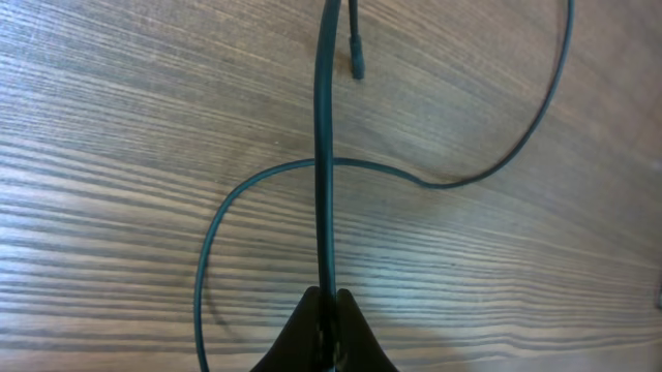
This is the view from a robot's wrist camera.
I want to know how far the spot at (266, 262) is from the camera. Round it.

0.22 m

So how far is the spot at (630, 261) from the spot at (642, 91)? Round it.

0.24 m

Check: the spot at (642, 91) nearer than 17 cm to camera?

Nope

